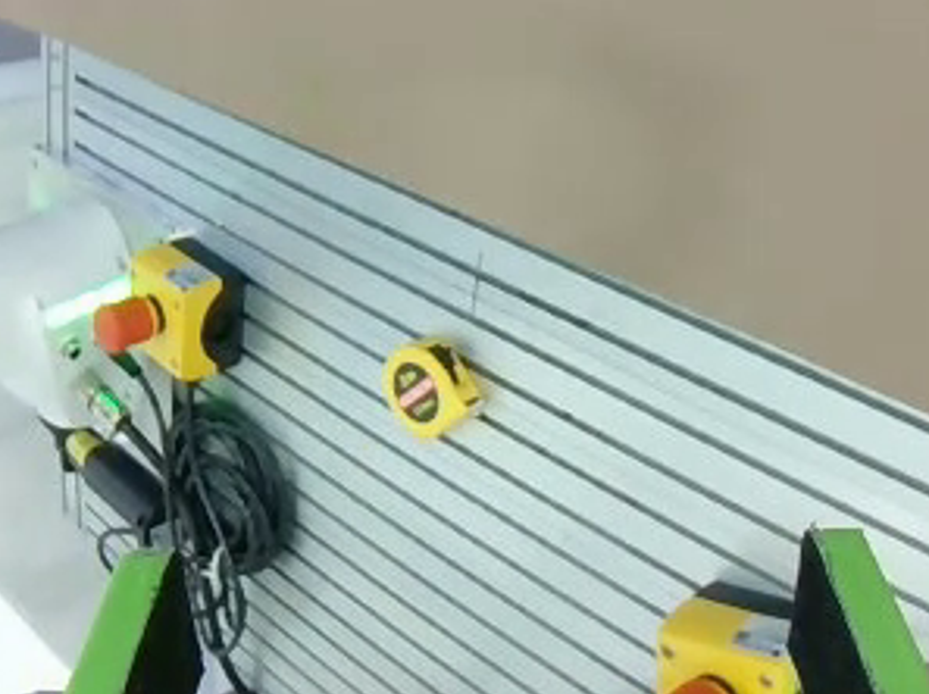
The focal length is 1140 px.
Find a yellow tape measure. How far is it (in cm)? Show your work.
Location: (430, 382)
Edges: (404, 348), (454, 424)
Size in pixels = √((454 − 404)² + (424 − 348)²) = 91 px
Physical size ≈ 5.5 cm
Distance = focal length × physical size ÷ size in pixels = 1140 × 5.5 ÷ 91 = 68.9 cm
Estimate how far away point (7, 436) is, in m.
2.076
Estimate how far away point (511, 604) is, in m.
0.715
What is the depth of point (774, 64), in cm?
35.9
